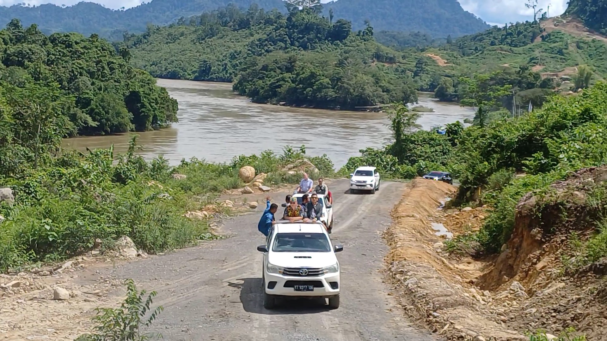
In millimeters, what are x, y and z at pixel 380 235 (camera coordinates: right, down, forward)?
(2292, 1935, 19625)

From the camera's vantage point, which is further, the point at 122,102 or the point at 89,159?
the point at 122,102

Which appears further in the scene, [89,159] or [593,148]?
[89,159]

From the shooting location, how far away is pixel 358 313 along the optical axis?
10875 mm

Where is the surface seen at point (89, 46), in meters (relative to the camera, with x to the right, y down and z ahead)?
(-25.08, -14.49, 77.50)

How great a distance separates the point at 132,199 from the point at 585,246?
10.7m

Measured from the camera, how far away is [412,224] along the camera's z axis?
21.2 metres

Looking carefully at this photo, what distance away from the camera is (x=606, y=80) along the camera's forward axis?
31938 millimetres

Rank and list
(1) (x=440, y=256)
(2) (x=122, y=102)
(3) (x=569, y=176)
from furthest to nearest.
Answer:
(2) (x=122, y=102) → (1) (x=440, y=256) → (3) (x=569, y=176)

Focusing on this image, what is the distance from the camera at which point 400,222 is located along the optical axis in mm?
21578

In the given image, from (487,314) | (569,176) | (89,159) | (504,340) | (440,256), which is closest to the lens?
(504,340)

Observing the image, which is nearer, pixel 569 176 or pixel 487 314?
pixel 487 314

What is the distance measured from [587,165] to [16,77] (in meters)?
51.9

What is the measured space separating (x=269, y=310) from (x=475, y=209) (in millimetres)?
14779

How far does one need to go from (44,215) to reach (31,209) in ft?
5.94

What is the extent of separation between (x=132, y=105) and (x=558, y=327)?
2669 inches

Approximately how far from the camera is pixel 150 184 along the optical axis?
976 inches

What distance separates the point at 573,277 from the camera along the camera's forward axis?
10.2 m

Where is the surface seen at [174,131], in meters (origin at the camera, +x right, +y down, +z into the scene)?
(-13.23, -3.98, 68.00)

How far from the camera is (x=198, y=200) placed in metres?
24.9

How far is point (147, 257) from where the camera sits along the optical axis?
15.5 meters

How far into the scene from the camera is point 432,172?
41.3 meters

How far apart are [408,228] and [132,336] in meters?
13.9
